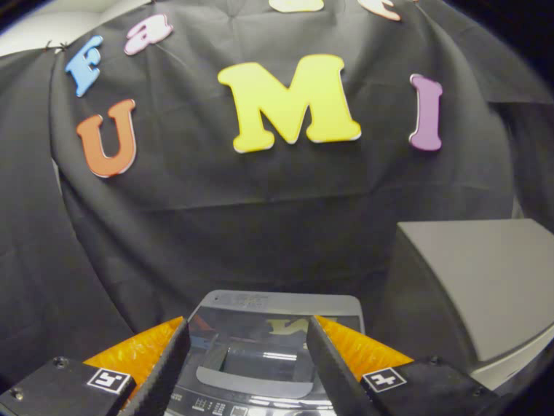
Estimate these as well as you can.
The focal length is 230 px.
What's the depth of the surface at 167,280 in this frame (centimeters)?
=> 72.6 cm
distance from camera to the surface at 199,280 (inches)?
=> 28.0 in
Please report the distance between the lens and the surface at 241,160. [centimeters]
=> 58.0 cm
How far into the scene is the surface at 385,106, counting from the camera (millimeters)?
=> 502 mm
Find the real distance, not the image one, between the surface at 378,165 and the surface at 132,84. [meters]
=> 0.760 m
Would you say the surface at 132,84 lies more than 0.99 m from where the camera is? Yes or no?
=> no
